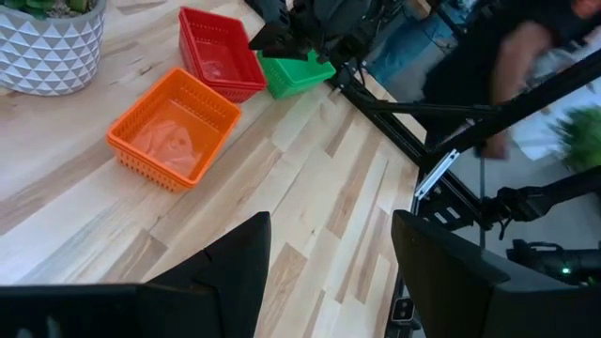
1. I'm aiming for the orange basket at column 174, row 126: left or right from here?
Left
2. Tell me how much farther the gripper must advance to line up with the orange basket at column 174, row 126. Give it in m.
Around 0.357 m
